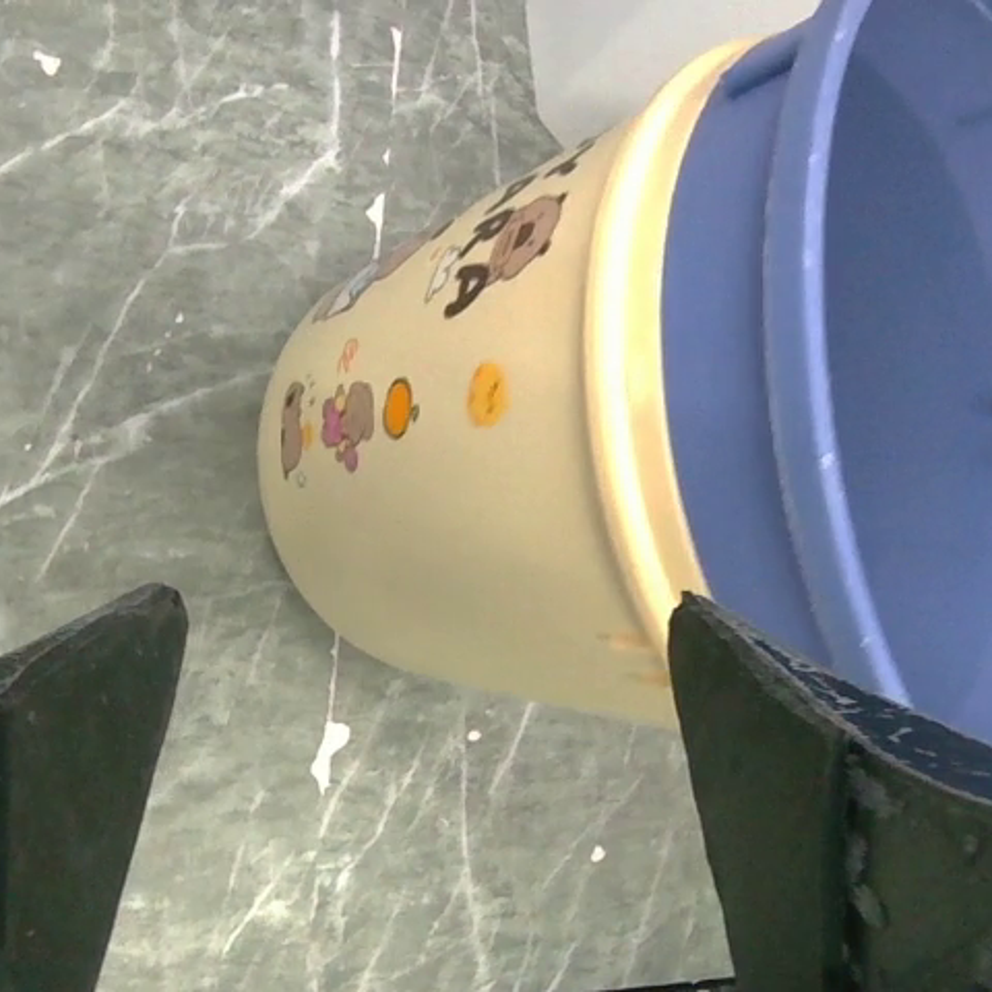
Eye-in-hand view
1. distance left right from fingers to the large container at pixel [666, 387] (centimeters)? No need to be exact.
From here, 5 centimeters to the right.
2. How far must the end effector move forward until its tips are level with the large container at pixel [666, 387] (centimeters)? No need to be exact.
Roughly 7 centimeters ahead of the tips.
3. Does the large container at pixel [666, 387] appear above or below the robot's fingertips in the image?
In the image, the large container at pixel [666, 387] is above the robot's fingertips.
